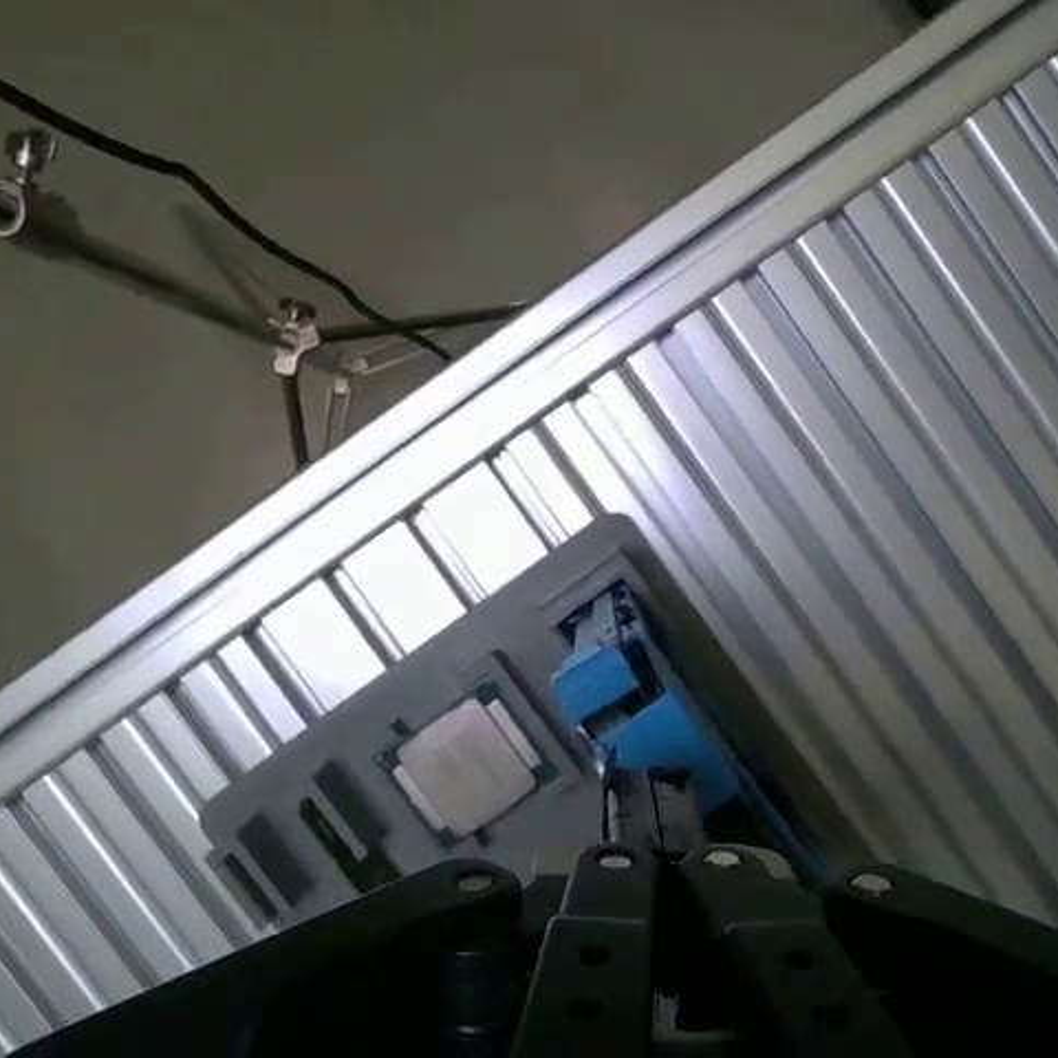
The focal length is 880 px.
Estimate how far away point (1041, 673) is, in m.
0.339
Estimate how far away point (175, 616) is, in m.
0.341
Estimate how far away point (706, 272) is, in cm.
33.4
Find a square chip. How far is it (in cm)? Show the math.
Pixel: (468, 759)
Opposite edges: (416, 805), (519, 729)
Span in the image = √((519 - 416)² + (805 - 729)²) = 128 px
Real span ≈ 4.7 cm
Distance from the camera = focal length × real span / span in the image = 880 × 4.7 / 128 = 32.3 cm
